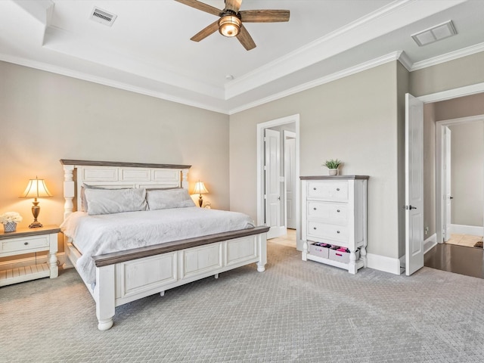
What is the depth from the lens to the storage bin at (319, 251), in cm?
368.0
